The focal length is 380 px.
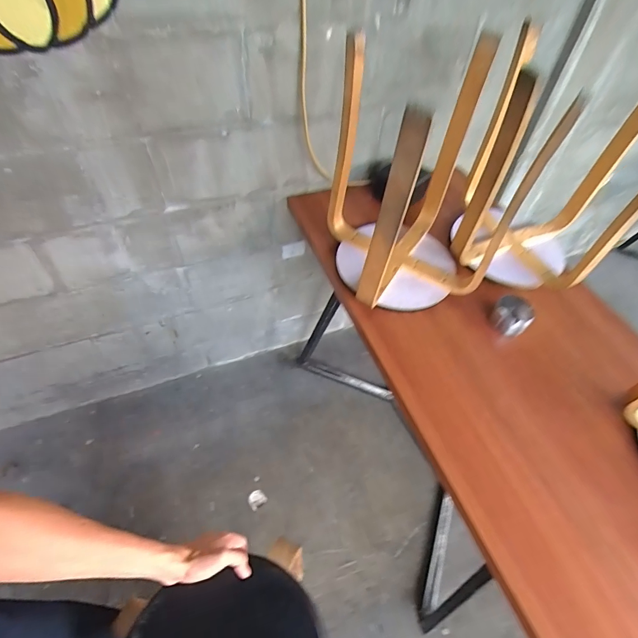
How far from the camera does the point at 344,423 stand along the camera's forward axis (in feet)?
4.759

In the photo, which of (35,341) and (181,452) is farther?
(181,452)

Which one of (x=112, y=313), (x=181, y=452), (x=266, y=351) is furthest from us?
(x=266, y=351)

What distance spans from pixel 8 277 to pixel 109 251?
24.0cm

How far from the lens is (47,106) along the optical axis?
2.458 feet

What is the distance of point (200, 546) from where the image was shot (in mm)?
536

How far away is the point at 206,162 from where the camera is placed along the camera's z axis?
101.6cm

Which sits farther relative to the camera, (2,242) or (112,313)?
(112,313)

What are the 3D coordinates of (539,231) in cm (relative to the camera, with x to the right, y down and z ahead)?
(61.1, -24.3, 106.0)

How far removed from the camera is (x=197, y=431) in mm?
1418

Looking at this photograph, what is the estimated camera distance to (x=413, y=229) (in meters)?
1.002

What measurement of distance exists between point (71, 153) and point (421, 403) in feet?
2.943

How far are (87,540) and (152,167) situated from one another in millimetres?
780

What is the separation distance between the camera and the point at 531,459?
27.40 inches

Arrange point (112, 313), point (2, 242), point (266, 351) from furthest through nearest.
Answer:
point (266, 351) → point (112, 313) → point (2, 242)

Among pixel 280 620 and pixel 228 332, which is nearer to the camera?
pixel 280 620

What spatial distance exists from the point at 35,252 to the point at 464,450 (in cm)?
107.3

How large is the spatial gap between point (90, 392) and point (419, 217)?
128.7cm

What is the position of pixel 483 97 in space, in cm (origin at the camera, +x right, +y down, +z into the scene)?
(50.5, -68.0, 117.2)

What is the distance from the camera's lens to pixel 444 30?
3.444 feet

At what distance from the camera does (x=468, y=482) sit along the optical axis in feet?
2.243

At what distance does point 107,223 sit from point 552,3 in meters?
1.392

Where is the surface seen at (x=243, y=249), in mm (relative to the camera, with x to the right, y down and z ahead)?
(-233, -214, 1176)
